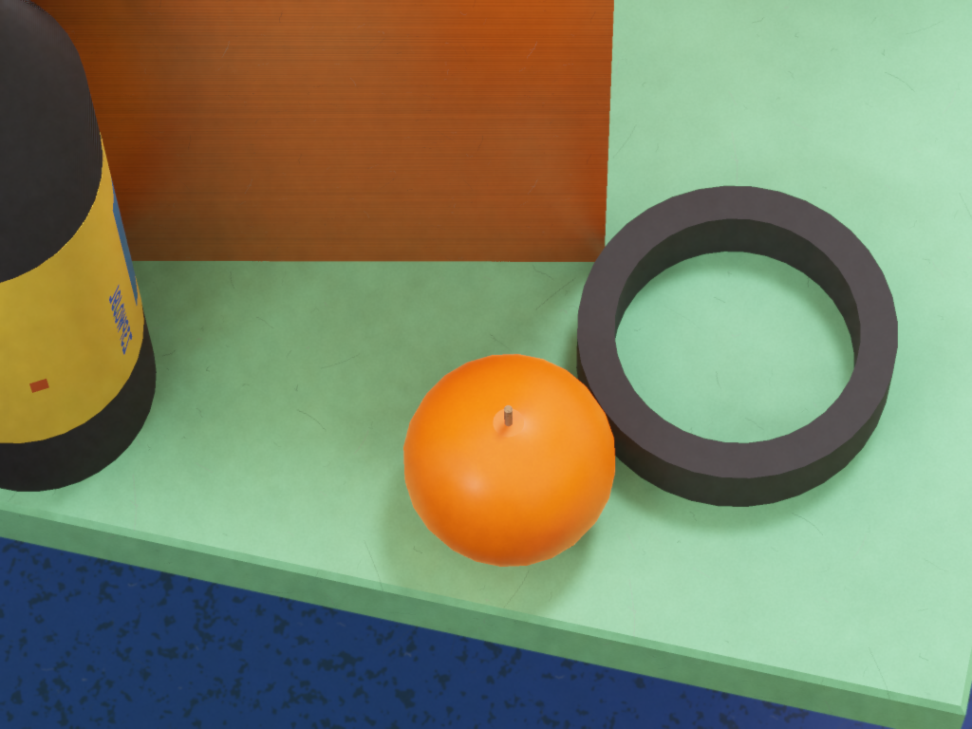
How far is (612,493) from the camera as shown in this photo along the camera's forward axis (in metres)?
1.109

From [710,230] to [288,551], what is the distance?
6.57 inches

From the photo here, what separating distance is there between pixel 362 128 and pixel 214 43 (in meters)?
0.065

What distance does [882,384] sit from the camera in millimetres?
1096

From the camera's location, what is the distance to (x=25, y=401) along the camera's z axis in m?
1.048

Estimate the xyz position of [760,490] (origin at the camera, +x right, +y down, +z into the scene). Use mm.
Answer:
(84, 39, 1095)

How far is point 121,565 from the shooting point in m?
2.067

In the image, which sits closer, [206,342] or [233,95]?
[233,95]

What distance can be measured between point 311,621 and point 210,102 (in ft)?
3.389

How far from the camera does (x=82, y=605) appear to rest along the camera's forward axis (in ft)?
6.752

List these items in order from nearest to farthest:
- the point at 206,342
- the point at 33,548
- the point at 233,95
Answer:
the point at 233,95, the point at 206,342, the point at 33,548

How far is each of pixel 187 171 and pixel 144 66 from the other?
6.7cm

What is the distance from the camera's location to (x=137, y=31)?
100.5cm

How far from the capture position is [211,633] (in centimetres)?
205.0

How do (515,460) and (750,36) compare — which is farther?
(750,36)

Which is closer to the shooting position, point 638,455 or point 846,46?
point 638,455

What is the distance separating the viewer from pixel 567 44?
3.312 ft

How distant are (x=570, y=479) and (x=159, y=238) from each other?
16.4cm

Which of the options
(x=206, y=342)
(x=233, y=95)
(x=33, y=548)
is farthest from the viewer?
(x=33, y=548)

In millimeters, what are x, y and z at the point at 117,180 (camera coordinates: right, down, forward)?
(-113, -56, 1091)

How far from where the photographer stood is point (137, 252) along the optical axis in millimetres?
1138

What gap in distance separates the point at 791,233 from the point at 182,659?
986 millimetres

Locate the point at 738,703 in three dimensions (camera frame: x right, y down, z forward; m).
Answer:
(0.143, 0.193, 2.028)
